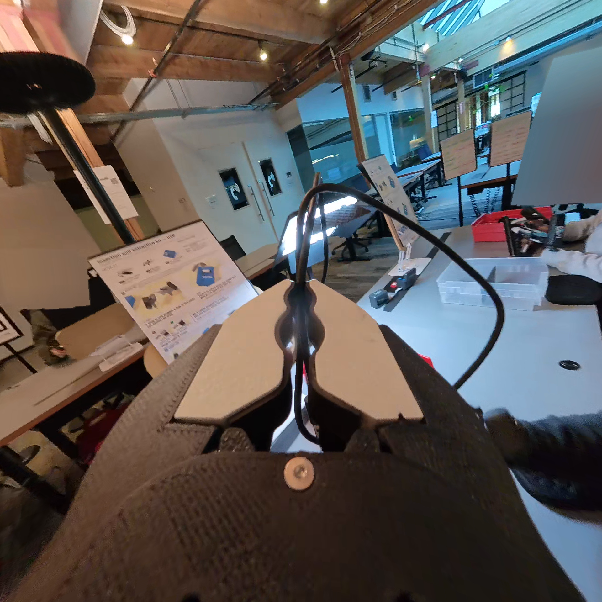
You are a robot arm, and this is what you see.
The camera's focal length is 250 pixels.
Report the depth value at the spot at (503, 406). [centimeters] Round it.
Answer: Around 55 centimeters
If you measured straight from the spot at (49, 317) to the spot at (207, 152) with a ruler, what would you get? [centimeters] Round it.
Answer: Around 459 centimeters
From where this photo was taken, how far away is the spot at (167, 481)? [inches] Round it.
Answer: Around 2 inches
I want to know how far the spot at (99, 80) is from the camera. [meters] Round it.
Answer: Around 3.71 meters
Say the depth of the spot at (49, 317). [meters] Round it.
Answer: Around 1.30 meters
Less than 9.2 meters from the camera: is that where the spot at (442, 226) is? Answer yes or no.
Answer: Yes
